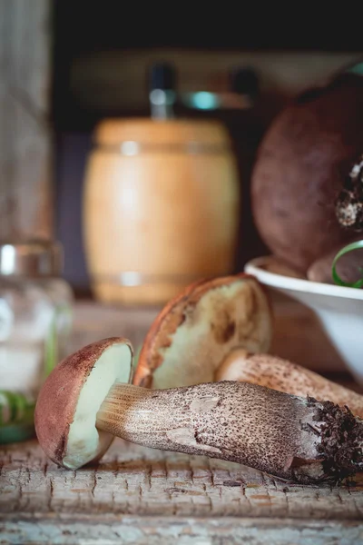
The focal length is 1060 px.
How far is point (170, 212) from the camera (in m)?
0.663
